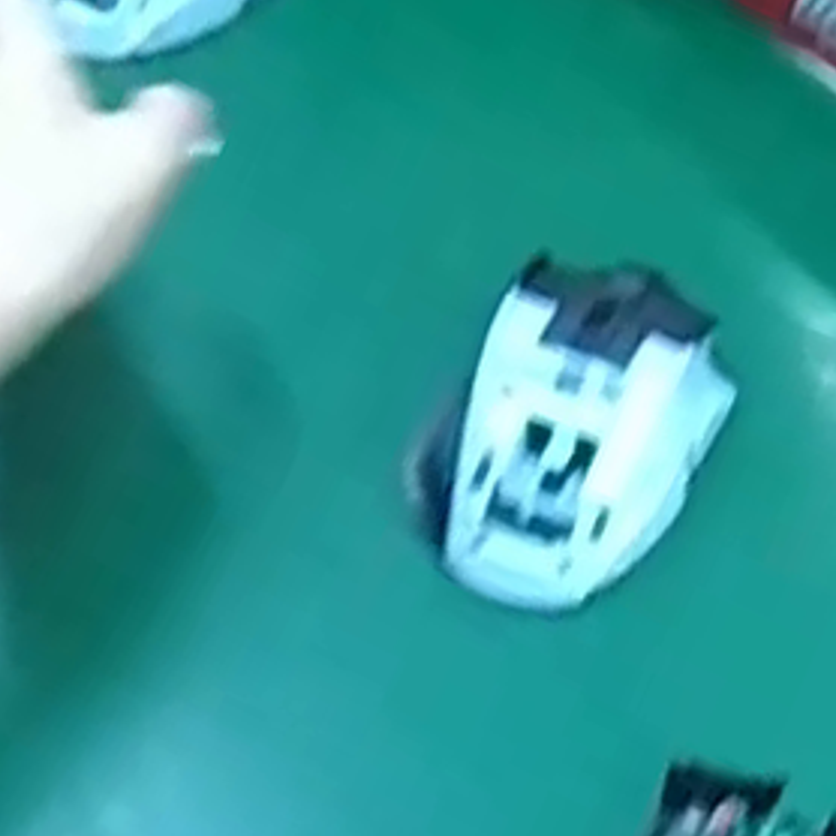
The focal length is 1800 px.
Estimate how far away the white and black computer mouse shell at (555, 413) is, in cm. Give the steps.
Opposite edges: (660, 273), (483, 599)
Real span ~ 9.9 cm
Apparent span = sqrt((660 - 483)**2 + (599 - 273)**2) = 371 px
Depth = focal length * real span / apparent span = 1800 * 9.9 / 371 = 48.0 cm
